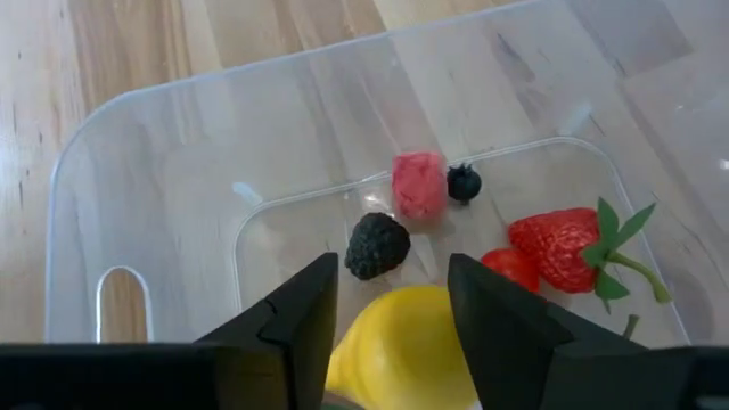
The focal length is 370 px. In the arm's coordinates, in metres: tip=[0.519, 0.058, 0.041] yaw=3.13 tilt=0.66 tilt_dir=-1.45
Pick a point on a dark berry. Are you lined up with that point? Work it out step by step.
Dark berry: at (376, 244)
Spot straight below the gripper: (404, 286)
Gap right in the image ≈ -0.009 m
Gap up in the image ≈ 0.013 m
Image right, in the arm's axes = (cos(yaw), sin(yaw)) = (cos(3.13), sin(3.13)) = (-1.000, 0.012)
Image up, in the arm's axes = (-sin(yaw), cos(yaw)) = (-0.012, -1.000)
Move = gap right × image right + gap up × image up = -0.009 × (-1.000, 0.012) + 0.013 × (-0.012, -1.000) = (0.009, -0.013) m
Goal = tip + move = (0.519, 0.058) + (0.009, -0.013) = (0.528, 0.045) m
Distance to move = √(0.009² + (-0.013)²) = 0.016 m
Lined up (within 0.02 m)? 0.016 < 0.02, so yes
